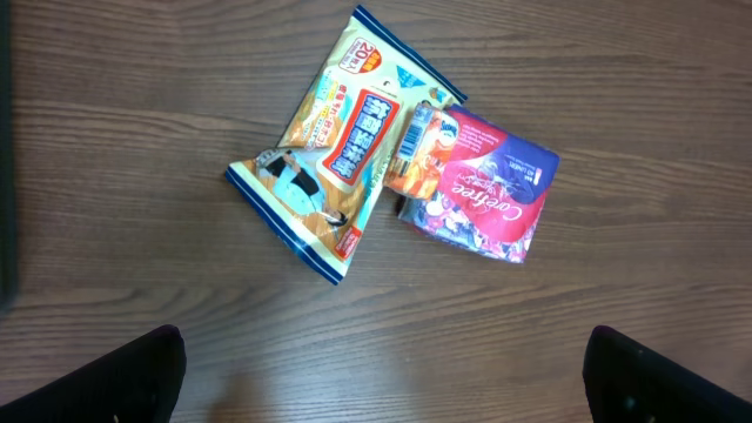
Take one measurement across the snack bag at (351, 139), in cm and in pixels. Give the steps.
True size: about 21.6 cm
Edges: (277, 233), (419, 56)
Size in pixels = sqrt((419 - 277)^2 + (233 - 56)^2) = 227 px
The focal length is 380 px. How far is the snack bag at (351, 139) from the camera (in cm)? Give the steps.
Distance = focal length * true size / size in pixels = 380 * 21.6 / 227 = 36.2 cm
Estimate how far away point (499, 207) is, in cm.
36.4
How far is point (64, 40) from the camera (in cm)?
32.0
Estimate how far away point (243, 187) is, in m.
0.324
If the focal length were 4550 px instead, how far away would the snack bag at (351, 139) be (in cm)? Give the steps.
Distance = focal length * true size / size in pixels = 4550 * 21.6 / 227 = 433.0 cm
